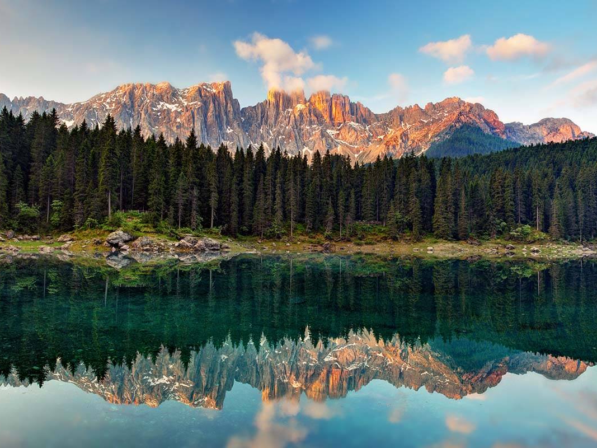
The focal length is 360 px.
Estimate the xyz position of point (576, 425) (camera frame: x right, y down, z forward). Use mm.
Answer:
(9004, 6528, 11474)

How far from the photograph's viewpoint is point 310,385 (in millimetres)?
14825

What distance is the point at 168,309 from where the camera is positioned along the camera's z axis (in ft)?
87.0

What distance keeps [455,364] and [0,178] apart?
87.9 metres

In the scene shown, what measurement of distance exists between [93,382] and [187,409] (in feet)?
14.2

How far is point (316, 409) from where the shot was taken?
1242 cm

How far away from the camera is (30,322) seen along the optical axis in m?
21.4

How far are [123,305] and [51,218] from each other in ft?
215

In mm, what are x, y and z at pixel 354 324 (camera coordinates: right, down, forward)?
(3771, 6726, 24215)

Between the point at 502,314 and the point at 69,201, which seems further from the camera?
the point at 69,201

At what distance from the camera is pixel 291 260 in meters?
68.2

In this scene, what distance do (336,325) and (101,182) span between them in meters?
71.5

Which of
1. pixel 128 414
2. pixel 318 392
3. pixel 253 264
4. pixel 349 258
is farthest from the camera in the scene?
pixel 349 258

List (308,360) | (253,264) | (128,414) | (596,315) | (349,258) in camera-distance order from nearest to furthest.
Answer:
(128,414) < (308,360) < (596,315) < (253,264) < (349,258)

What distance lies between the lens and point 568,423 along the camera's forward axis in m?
11.6

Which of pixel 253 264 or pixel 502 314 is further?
pixel 253 264

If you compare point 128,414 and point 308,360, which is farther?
point 308,360

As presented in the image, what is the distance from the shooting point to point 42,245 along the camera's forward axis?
68.3 meters

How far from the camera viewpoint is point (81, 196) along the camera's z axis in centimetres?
7848

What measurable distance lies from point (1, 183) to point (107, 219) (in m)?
20.8

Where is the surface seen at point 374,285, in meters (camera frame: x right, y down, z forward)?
(8.45, 6.78, 39.93)

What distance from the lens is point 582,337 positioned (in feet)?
68.6

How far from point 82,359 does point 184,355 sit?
4232 mm
